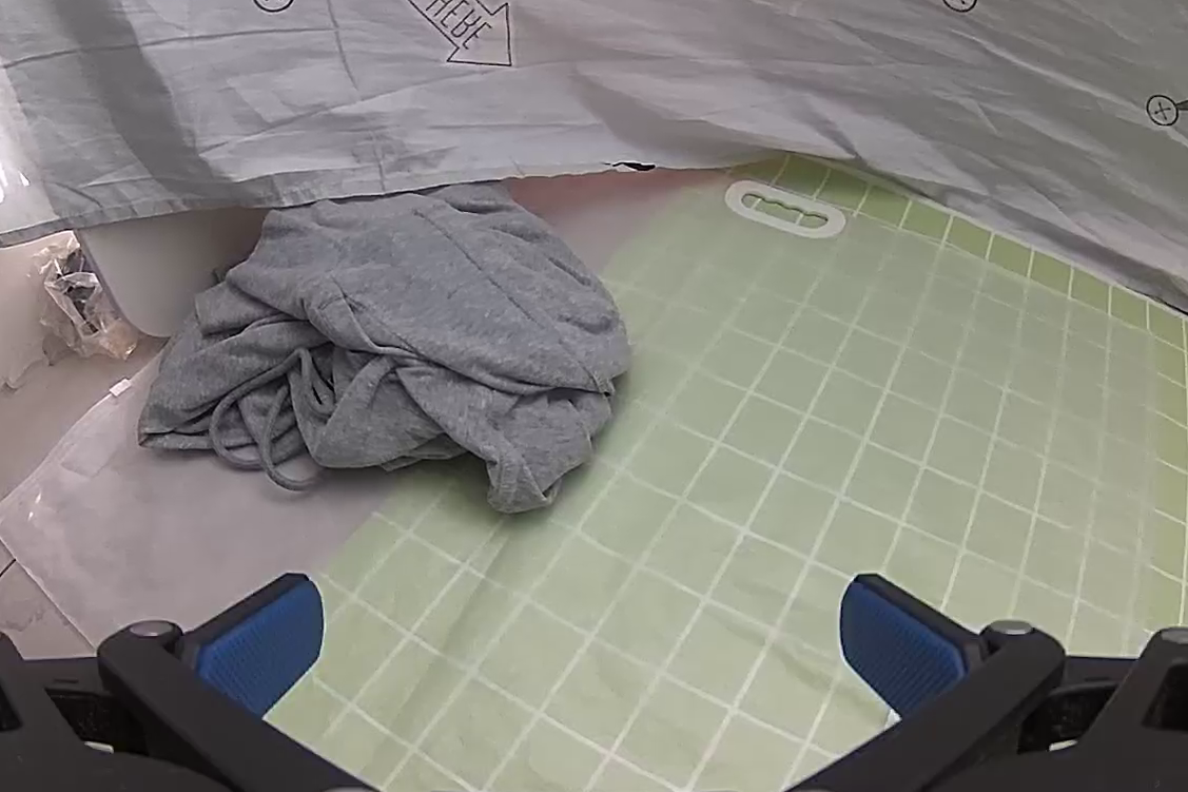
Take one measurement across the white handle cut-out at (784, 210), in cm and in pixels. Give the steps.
Physical size ≈ 10.0 cm
Opposite edges: (725, 191), (843, 229)
Size in pixels = √((843 - 725)² + (229 - 191)²) = 124 px
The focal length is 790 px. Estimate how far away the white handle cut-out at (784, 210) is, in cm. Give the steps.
Depth = focal length · physical size / size in pixels = 790 · 10.0 / 124 = 63.7 cm
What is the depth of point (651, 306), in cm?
52.8
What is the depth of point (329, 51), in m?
0.474
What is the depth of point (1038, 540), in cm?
39.2
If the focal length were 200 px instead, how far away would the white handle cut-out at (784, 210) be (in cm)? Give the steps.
Depth = focal length · physical size / size in pixels = 200 · 10.0 / 124 = 16.1 cm
